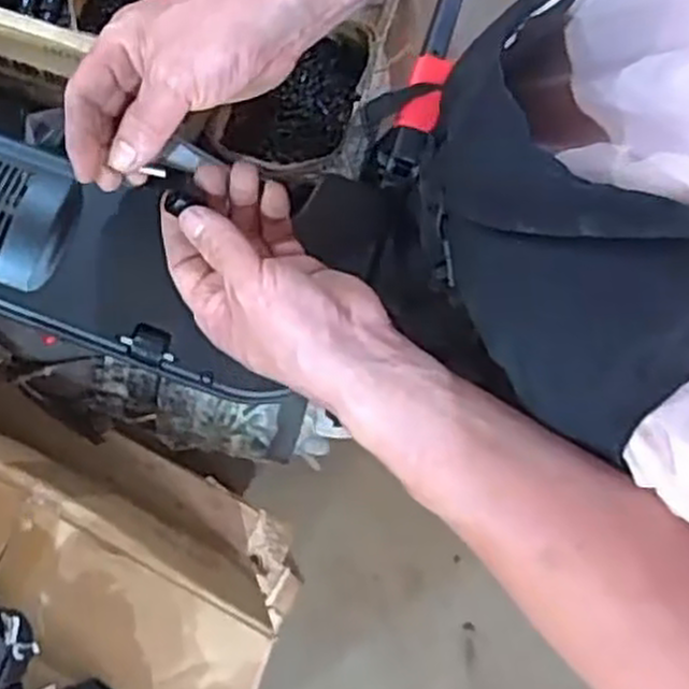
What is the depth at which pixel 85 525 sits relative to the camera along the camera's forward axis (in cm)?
51.5

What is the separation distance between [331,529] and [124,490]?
0.814 metres

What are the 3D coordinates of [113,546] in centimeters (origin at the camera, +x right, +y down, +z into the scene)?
(-14.1, 12.1, 51.6)

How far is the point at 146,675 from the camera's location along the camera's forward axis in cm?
51.6

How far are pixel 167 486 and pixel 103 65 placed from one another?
43.2cm

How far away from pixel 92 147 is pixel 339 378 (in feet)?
0.611

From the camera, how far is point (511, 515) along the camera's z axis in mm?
459

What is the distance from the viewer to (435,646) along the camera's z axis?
1528 millimetres

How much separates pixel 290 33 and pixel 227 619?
0.341 meters

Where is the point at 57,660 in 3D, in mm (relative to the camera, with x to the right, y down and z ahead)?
(-174, 187, 518)

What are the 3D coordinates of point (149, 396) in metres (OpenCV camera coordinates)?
(-0.141, 0.037, 0.607)

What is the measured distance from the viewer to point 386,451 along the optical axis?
18.54 inches

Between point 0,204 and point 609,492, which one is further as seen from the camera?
point 0,204

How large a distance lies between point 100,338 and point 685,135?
14.32 inches

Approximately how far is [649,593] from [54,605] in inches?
12.70

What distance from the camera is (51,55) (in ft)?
2.052

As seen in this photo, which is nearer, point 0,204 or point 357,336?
point 357,336

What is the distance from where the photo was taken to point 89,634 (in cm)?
52.0

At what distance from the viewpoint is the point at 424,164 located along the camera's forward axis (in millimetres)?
558

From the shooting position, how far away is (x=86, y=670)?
0.518m
